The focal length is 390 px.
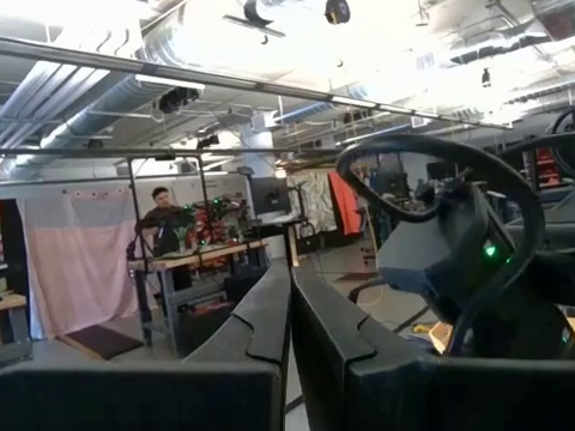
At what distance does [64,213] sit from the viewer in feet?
14.979

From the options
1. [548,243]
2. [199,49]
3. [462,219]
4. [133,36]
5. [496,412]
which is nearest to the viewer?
[496,412]

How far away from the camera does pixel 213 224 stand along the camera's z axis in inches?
170.29

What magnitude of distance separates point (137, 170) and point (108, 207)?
2.021ft

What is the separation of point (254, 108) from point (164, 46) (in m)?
2.231

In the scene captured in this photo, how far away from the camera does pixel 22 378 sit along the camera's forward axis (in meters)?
0.033

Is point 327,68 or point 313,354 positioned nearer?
point 313,354

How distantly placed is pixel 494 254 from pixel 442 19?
15.336 feet

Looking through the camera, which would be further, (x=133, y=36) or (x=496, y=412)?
(x=133, y=36)

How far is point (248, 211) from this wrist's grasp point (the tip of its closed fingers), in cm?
427.3

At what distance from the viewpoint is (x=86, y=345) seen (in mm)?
4008

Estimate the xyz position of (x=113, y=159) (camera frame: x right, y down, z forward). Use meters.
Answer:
(-2.350, -0.750, 5.044)

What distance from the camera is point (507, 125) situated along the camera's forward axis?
5.591 meters

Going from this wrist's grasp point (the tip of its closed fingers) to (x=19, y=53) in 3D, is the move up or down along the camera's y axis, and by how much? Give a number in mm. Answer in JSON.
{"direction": "up", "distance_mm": 1288}

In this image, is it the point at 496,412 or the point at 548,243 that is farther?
the point at 548,243

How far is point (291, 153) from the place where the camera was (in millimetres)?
5688

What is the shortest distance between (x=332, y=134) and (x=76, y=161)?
11.806 feet

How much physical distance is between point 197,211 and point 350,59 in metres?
2.518

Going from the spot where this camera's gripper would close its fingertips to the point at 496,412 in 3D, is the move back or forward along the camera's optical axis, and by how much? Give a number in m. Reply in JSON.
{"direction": "back", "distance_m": 0.072}

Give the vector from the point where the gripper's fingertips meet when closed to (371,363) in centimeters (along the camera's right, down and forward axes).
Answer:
(1.1, 0.2, -5.2)

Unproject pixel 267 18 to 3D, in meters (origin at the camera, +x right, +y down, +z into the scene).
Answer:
(-0.179, -1.710, 3.364)

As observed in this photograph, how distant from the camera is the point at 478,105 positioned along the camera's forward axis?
217.33 inches

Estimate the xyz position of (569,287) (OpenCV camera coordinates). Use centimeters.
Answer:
(17.2, 4.5, 25.0)

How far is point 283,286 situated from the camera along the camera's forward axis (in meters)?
0.090

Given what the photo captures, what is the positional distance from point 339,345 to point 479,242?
177 mm

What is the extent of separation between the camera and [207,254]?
3704mm

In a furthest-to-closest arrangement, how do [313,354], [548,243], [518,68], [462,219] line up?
[518,68] → [548,243] → [462,219] → [313,354]
